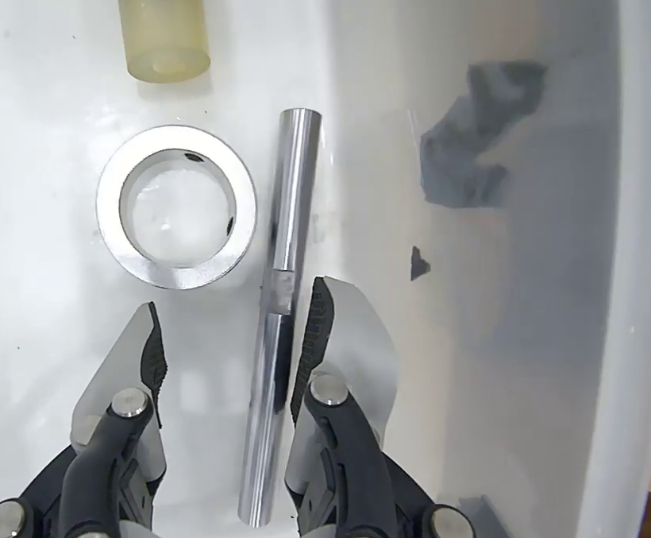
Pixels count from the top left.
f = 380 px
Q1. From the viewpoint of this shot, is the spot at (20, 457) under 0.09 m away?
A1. no

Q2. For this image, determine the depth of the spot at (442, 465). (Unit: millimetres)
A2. 111 mm

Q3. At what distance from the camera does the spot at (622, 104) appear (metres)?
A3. 0.062 m

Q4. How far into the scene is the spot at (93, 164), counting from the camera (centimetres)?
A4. 11.4 cm

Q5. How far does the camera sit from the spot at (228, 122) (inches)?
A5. 5.0 in

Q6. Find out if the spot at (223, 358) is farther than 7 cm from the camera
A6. yes

